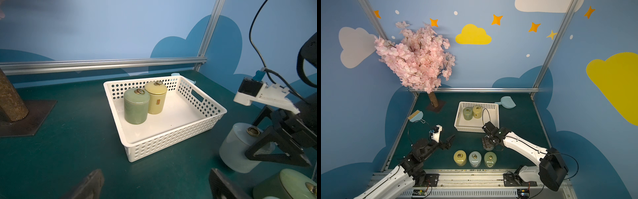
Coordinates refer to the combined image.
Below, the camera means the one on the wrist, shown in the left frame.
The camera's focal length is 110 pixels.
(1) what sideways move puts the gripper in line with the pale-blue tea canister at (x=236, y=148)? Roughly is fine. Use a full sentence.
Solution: The arm's lateral step to align the jaws with the pale-blue tea canister at (x=236, y=148) is 18 cm right.
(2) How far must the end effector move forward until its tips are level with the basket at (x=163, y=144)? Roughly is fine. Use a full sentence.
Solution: Along the gripper's pointing direction, the basket at (x=163, y=144) lies ahead of the fingertips by 15 cm.
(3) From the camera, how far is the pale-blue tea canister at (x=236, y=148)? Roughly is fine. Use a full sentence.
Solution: The range from the camera to the pale-blue tea canister at (x=236, y=148) is 24 cm.
